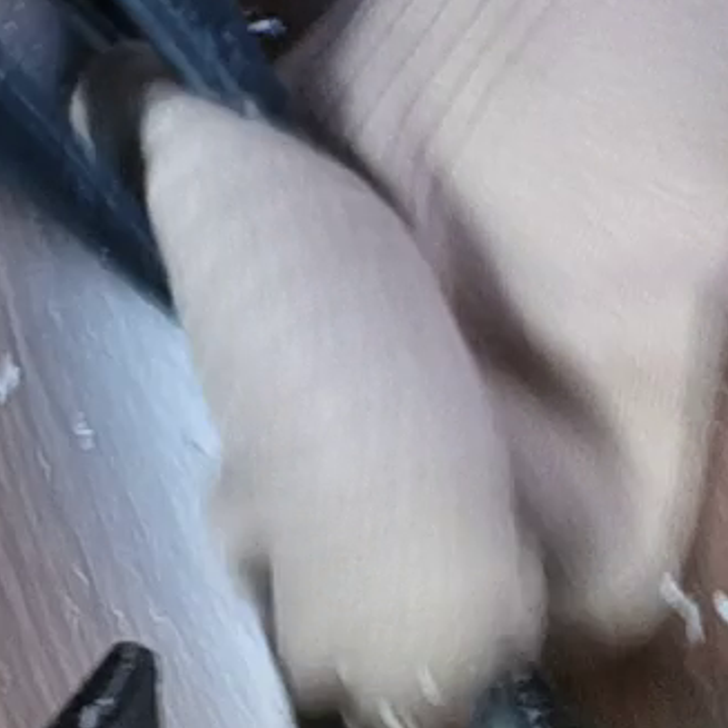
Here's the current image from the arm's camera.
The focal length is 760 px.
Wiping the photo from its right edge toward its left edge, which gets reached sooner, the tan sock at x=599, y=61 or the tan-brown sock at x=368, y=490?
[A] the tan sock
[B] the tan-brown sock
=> [A]
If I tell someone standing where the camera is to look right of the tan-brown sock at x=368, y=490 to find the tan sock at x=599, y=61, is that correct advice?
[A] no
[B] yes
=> [B]
